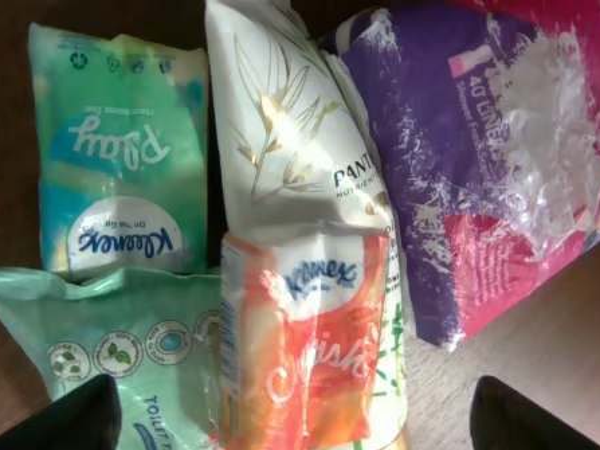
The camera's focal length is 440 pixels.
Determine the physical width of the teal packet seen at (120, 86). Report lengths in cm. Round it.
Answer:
Around 5 cm
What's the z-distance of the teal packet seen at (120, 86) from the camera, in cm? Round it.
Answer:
Around 13 cm
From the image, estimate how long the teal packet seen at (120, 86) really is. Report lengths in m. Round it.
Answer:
Around 0.07 m
